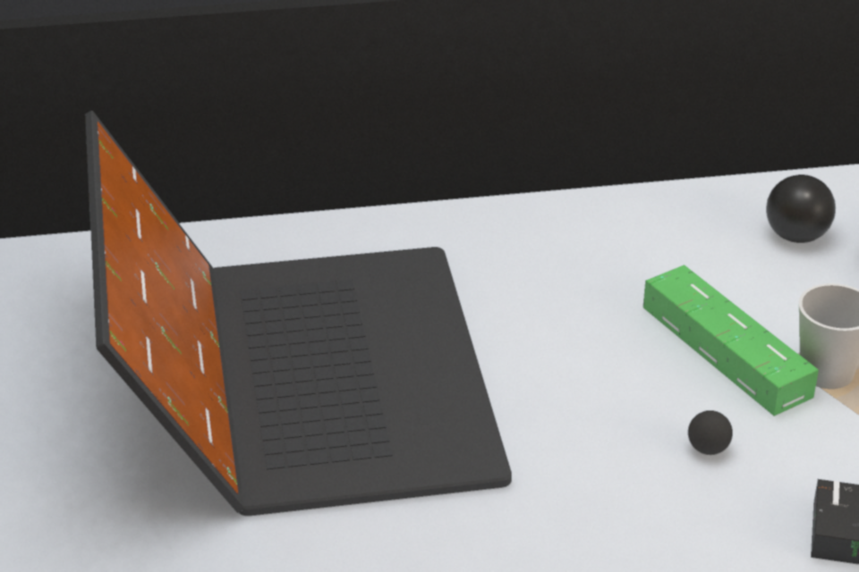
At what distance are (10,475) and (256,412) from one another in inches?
8.79

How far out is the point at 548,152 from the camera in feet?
7.363

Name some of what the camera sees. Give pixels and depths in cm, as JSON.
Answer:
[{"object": "box", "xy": [730, 340], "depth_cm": 175.6}, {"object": "laptop", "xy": [289, 358], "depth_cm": 176.6}]

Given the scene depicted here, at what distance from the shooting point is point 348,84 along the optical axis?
7.033ft

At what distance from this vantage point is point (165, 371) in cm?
158.1

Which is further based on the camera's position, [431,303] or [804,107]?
[804,107]

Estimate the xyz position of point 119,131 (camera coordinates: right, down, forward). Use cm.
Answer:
(-35.1, -17.5, 213.2)

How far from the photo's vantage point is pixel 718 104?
7.358 feet

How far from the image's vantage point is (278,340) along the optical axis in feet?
5.863

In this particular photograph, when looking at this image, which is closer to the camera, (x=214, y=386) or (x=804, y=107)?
(x=214, y=386)

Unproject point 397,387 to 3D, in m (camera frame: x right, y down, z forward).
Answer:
(-0.029, 0.093, 1.734)

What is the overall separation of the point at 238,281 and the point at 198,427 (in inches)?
11.79

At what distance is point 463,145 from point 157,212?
532 mm

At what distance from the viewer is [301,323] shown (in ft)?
5.932

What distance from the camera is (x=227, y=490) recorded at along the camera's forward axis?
1.589m

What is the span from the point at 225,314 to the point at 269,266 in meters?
0.087

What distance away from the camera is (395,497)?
1.626 m

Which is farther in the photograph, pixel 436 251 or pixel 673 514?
pixel 436 251
